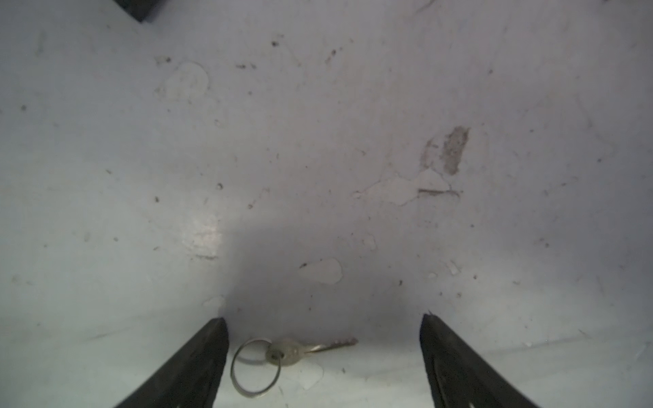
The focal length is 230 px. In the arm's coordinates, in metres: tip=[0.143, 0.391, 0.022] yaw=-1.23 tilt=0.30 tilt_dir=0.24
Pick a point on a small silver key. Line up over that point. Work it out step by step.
Small silver key: at (295, 350)
Going straight down, the gripper lands at: (319, 318)
Error right in the image: about -0.012 m
Error up in the image: about -0.015 m
Image right, in the arm's axes = (cos(yaw), sin(yaw)) = (cos(-1.23), sin(-1.23)) = (0.334, -0.942)
Image up, in the arm's axes = (-sin(yaw), cos(yaw)) = (0.942, 0.334)
Move = error right * image right + error up * image up = -0.012 * (0.334, -0.942) + (-0.015) * (0.942, 0.334) = (-0.018, 0.006) m
Target = tip + move = (0.143, 0.391) + (-0.018, 0.006) = (0.125, 0.397) m
Length of the move = sqrt((-0.018)^2 + 0.006^2) = 0.019 m
Lined up before moving (within 0.02 m)? 0.019 < 0.02, so yes
